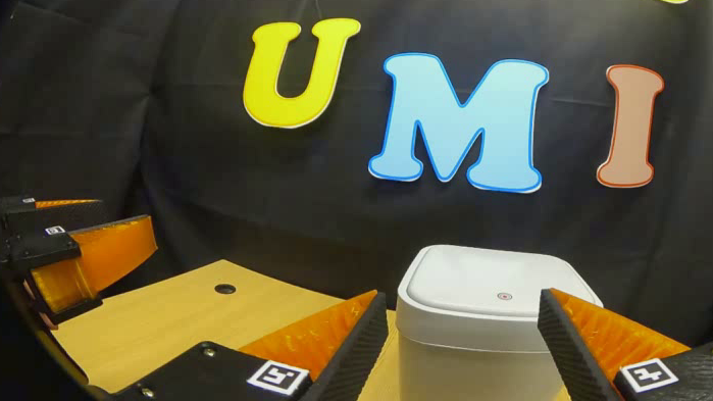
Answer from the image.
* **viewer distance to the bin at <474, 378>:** 26.0 centimetres
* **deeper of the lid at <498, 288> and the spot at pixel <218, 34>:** the spot at pixel <218, 34>
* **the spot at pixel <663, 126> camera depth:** 42.9 centimetres
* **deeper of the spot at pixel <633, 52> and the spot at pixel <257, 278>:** the spot at pixel <257, 278>
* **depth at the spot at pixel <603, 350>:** 7.1 centimetres
